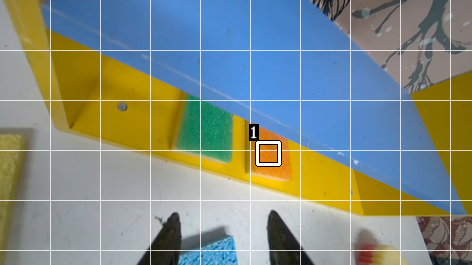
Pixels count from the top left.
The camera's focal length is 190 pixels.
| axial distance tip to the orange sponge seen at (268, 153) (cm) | 14.6 |
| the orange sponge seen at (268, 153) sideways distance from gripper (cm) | right by 6.4 |
